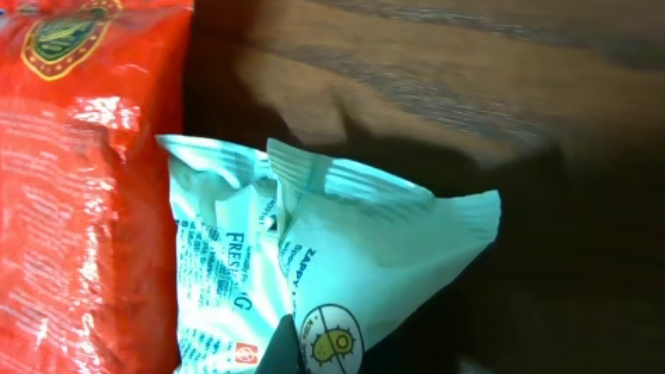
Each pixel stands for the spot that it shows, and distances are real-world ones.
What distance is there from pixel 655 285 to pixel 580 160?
0.084ft

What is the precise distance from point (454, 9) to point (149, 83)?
69 millimetres

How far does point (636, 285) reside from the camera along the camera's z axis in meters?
0.08

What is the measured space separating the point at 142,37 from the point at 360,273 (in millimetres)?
71

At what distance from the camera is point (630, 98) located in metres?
0.08

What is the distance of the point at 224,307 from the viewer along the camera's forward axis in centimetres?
9.6

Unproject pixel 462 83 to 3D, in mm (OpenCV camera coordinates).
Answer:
(28, -22, 97)

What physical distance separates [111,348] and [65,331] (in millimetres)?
13

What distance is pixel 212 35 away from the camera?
5.08 inches

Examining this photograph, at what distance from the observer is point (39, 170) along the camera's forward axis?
112mm

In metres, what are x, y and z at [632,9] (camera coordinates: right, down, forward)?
(0.054, -0.032, 0.082)

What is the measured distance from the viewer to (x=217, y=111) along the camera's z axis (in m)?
0.13

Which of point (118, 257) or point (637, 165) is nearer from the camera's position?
point (637, 165)

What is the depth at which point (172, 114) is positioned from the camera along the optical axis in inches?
4.33

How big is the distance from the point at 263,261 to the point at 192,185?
0.094 ft

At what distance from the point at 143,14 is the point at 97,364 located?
8.7cm

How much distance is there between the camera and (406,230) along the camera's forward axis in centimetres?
8.1

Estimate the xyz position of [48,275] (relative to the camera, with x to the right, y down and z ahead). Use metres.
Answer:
(-0.074, 0.023, 0.115)

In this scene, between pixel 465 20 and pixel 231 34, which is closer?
pixel 465 20

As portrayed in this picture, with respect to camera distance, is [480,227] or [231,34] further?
[231,34]

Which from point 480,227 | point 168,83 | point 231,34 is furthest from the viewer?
point 231,34

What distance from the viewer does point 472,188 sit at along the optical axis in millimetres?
97

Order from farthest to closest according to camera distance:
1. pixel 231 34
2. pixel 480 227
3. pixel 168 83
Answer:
pixel 231 34
pixel 168 83
pixel 480 227
